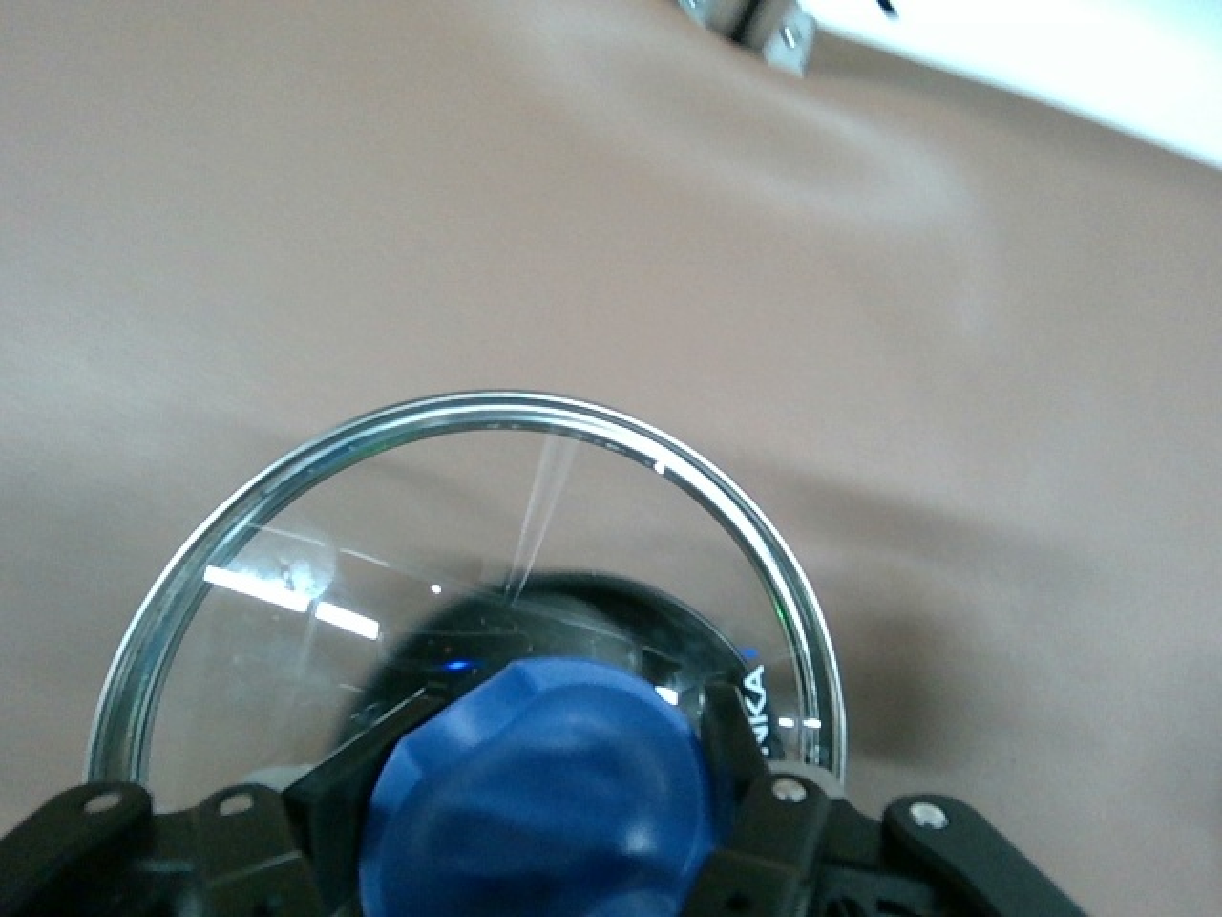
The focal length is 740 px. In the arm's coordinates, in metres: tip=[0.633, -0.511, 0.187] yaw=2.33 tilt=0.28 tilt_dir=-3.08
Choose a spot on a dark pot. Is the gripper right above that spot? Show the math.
Dark pot: at (583, 616)
Spot straight below the gripper: (570, 746)
Error right in the picture ≈ 0.010 m
Error up in the picture ≈ 0.025 m
Picture right, in the arm's axes = (cos(yaw), sin(yaw)) = (cos(2.33), sin(2.33)) = (-0.688, 0.725)
Picture up, in the arm's axes = (-sin(yaw), cos(yaw)) = (-0.725, -0.688)
Move = error right * picture right + error up * picture up = 0.010 * (-0.688, 0.725) + 0.025 * (-0.725, -0.688) = (-0.025, -0.010) m
New position = tip + move = (0.633, -0.511) + (-0.025, -0.010) = (0.608, -0.521) m
Distance to move = sqrt((-0.025)^2 + (-0.010)^2) = 0.027 m
Lined up (within 0.02 m)? 0.027 >= 0.02, so no
